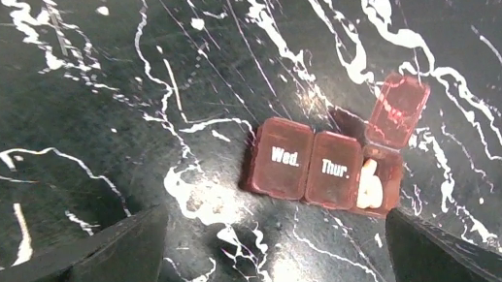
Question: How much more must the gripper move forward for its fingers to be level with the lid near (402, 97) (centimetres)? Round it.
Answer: 8 centimetres.

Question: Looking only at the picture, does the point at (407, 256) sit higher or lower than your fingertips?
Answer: Lower.

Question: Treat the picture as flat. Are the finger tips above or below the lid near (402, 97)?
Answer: Below.

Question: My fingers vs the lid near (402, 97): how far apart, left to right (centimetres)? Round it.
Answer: 7 centimetres to the right.

